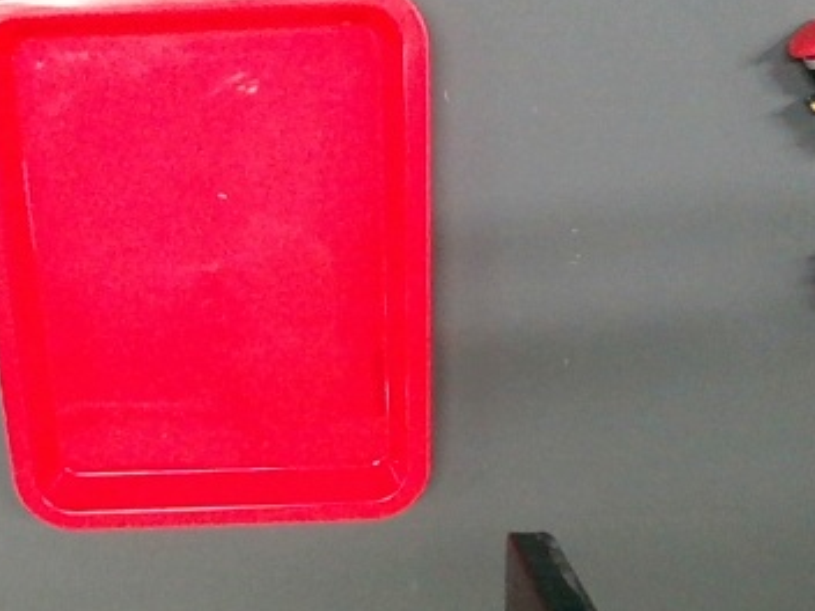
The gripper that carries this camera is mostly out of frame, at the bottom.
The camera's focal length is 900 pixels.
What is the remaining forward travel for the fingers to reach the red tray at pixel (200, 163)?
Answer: That'd be 0.383 meters.
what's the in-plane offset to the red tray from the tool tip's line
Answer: The offset is 0.052 meters to the left and 0.084 meters up.
